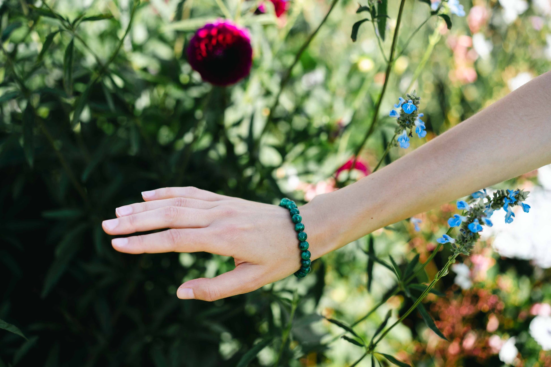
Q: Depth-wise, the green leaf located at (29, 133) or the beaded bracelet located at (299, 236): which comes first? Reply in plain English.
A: The beaded bracelet, I think.
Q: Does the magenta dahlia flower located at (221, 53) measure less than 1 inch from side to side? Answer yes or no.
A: no
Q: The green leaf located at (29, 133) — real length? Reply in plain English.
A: Looks like 2.7 inches.
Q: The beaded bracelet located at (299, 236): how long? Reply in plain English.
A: 2.5 inches or so.
